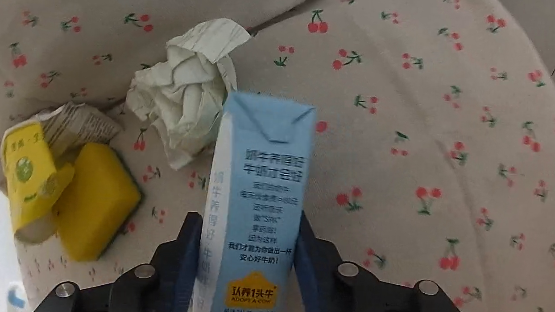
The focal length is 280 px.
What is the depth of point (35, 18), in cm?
11.3
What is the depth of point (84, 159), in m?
0.176
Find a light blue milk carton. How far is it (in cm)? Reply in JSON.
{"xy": [263, 150], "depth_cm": 10.2}
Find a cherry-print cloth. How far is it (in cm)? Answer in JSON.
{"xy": [449, 173], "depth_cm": 11.7}
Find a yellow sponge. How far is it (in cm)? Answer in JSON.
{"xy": [94, 205], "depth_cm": 16.3}
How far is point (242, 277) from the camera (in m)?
0.096
